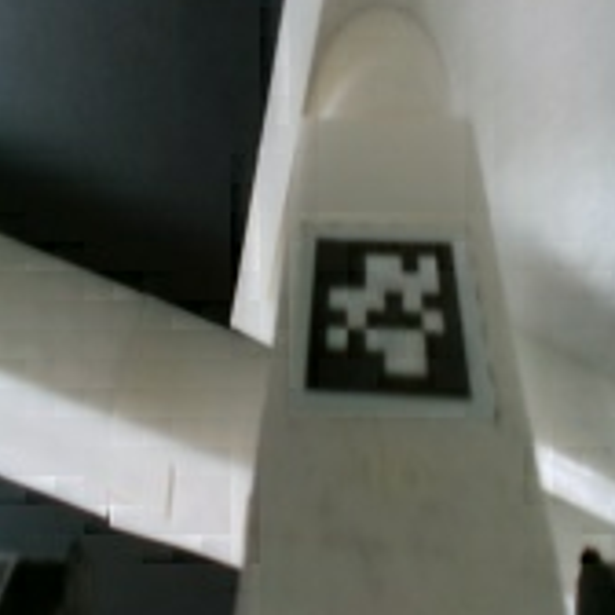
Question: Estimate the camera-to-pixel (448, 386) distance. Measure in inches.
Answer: 2.9

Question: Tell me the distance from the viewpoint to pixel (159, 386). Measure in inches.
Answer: 5.9

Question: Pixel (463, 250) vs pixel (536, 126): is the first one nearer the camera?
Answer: Yes.

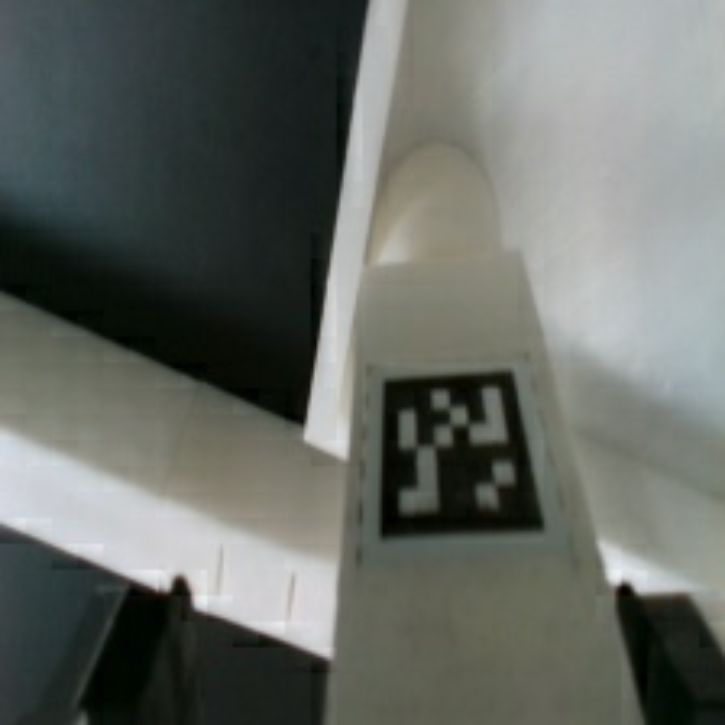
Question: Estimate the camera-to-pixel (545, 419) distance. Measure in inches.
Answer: 3.0

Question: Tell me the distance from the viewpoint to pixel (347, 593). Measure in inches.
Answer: 2.4

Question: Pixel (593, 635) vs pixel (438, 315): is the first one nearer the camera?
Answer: Yes.

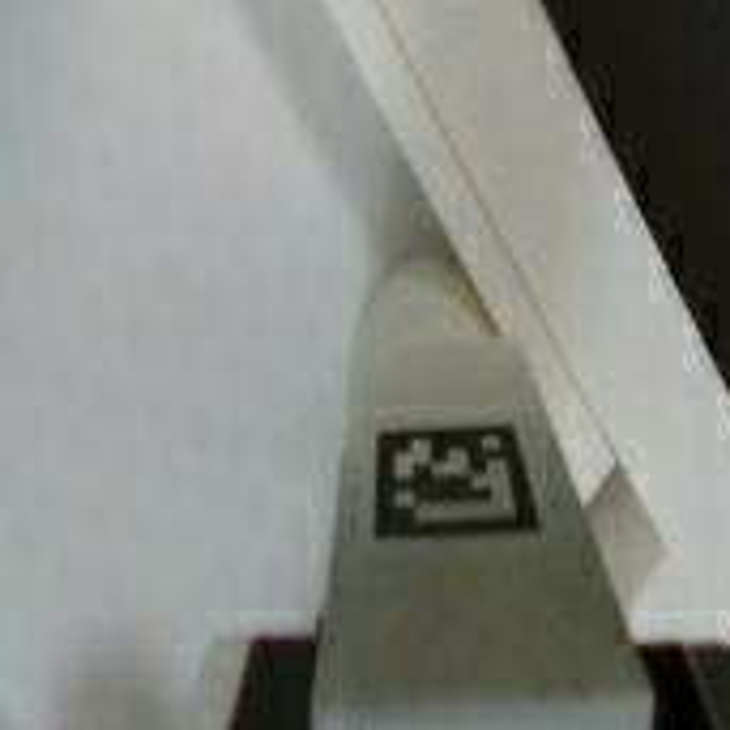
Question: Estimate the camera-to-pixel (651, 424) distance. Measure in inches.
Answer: 5.0

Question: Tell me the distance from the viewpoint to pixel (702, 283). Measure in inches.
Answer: 5.9

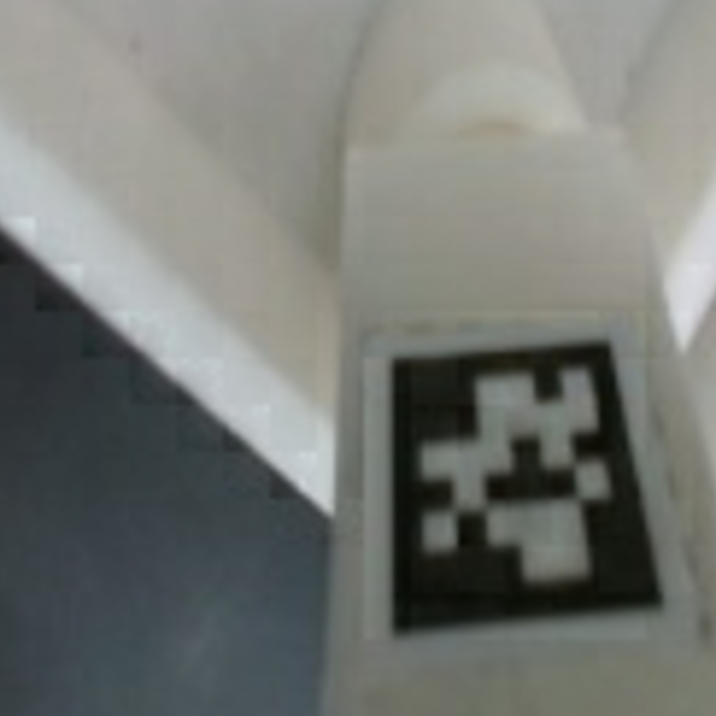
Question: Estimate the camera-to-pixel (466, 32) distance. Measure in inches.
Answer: 4.8

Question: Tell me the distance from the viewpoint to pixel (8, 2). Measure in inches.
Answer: 4.7

